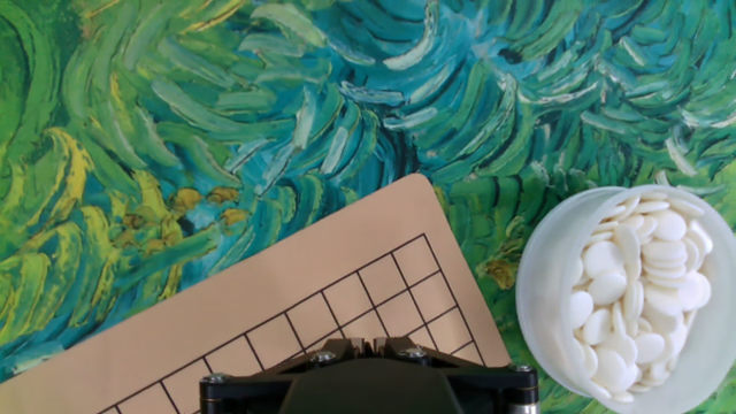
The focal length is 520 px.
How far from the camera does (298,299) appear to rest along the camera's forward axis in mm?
281

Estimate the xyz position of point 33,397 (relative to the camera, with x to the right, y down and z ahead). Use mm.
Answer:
(-159, 86, 242)

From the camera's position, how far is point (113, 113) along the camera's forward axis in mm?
253

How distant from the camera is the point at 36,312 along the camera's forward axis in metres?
0.243

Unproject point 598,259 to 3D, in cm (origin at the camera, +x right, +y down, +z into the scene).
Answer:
(12.1, 2.4, 28.0)

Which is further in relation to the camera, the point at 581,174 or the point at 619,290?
the point at 581,174

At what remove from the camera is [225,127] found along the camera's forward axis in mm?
269

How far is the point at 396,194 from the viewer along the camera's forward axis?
297mm

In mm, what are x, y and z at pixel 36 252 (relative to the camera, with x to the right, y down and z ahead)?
(-157, 18, 243)

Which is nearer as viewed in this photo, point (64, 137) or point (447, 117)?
point (64, 137)

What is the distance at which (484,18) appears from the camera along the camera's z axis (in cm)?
31.5

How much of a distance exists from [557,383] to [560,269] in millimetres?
95

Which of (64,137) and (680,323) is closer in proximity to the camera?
(64,137)

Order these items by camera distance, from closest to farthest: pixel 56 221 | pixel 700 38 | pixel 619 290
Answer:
1. pixel 56 221
2. pixel 619 290
3. pixel 700 38

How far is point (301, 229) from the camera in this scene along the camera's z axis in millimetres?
281

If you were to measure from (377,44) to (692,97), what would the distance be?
0.767 feet

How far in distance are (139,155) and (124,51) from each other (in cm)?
5.1

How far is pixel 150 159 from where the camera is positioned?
25.8 cm

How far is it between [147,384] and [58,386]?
0.130 feet

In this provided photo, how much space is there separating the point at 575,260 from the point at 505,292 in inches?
2.28

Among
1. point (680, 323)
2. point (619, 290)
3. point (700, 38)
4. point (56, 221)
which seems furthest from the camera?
point (700, 38)

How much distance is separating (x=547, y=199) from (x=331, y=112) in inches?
5.82

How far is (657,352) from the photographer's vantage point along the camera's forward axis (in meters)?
0.297
